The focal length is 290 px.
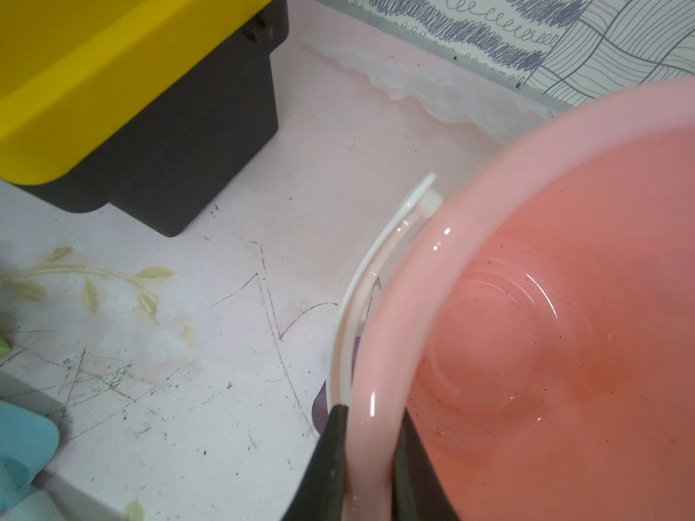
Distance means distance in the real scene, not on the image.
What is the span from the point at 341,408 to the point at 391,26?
0.43m

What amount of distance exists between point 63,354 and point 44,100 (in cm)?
19.6

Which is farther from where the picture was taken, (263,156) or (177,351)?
(263,156)

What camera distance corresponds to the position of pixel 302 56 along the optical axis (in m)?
0.32

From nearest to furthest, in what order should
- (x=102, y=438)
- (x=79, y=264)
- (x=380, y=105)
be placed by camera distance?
(x=102, y=438), (x=79, y=264), (x=380, y=105)

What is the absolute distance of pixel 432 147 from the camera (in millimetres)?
310

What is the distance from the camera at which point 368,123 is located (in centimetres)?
30.8

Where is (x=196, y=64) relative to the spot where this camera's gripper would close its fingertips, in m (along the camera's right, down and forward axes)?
(-0.083, -0.142, 0.056)

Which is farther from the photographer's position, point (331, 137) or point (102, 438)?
point (331, 137)

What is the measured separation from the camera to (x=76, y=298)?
243 millimetres

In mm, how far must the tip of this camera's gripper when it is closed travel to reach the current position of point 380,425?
33

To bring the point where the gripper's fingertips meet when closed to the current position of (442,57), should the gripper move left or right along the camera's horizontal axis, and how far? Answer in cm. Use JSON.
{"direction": "right", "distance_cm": 11.6}

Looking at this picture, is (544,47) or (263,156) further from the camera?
(544,47)

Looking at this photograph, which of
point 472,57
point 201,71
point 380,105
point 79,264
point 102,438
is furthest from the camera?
point 472,57

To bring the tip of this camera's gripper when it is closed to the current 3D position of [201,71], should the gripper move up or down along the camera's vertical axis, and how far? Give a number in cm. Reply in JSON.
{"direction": "up", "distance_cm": 14.2}

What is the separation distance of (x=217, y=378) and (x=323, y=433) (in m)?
0.20

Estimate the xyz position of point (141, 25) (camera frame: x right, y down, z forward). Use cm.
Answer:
(-8.6, -9.2, 12.5)

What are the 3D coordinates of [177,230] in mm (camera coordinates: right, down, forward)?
(-140, -23, 251)

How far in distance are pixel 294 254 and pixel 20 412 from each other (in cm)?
20.8

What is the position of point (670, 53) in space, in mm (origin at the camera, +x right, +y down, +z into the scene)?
(339, -203, 280)

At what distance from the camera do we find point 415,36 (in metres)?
0.36

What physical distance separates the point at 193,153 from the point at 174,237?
0.283 feet

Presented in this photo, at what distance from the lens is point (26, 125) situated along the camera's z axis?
4.46 inches

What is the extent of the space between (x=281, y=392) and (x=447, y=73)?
36.3cm

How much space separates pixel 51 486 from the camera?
0.21 meters

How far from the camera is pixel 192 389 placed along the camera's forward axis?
235 millimetres

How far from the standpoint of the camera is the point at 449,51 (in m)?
0.36
